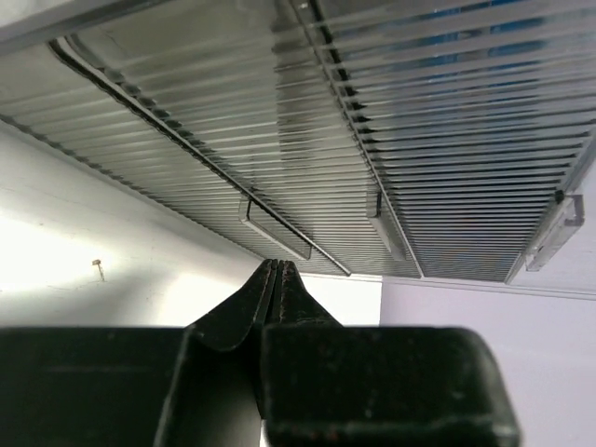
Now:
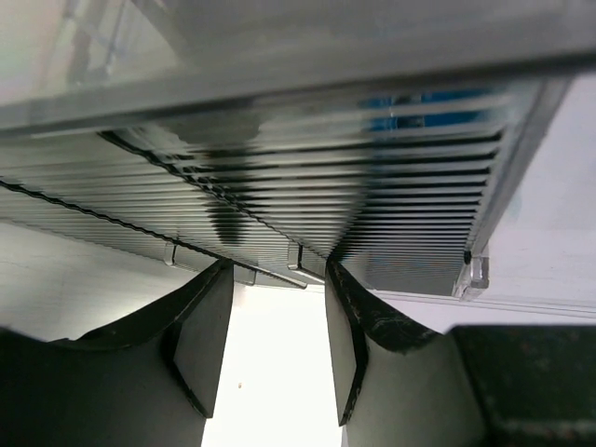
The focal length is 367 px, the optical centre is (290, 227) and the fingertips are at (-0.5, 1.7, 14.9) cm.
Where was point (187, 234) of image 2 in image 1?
[262, 175]
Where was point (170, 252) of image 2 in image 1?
[245, 208]
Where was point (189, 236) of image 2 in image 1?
[264, 179]
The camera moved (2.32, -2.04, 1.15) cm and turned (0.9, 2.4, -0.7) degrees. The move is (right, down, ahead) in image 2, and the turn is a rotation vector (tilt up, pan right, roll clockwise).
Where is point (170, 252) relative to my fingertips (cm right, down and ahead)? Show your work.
In image 1: (245, 208)
Lens distortion: small
Without the rotation = (245, 208) rotated by (-0.9, -2.4, 0.7) degrees = (230, 213)
Disparity in x = 230 - 170 = 60 px
Pixels from centre = 230 - 290 = -60 px
Depth = (focal length * move right - pixels from centre * move ahead) / disparity = (367 * 2.32 - (-60) * 1.15) / 60 = (851.44 - (-69)) / 60 = 920.44 / 60 = 15.3 cm
Right of the camera = (x - centre x) * depth / focal length = (170 - 290) * 15.3 / 367 = -5.0 cm
Down from the camera = (y - centre y) * depth / focal length = (252 - 227) * 15.3 / 367 = 1.0 cm
From the fingertips = (right, down, depth) - fingertips = (-5.0, 1.0, 15.3) - (-0.5, 1.7, 14.9) = (-4.5, -0.7, 0.4) cm
Between the fingers? maybe
